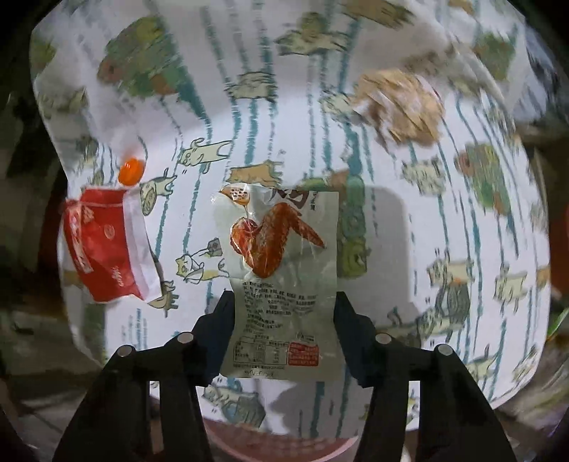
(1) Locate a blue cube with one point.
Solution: I can't tell, because I don't see any blue cube.
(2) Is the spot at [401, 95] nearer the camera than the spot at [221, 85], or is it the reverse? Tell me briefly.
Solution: Should be the spot at [401, 95].
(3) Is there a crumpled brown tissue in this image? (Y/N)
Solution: Y
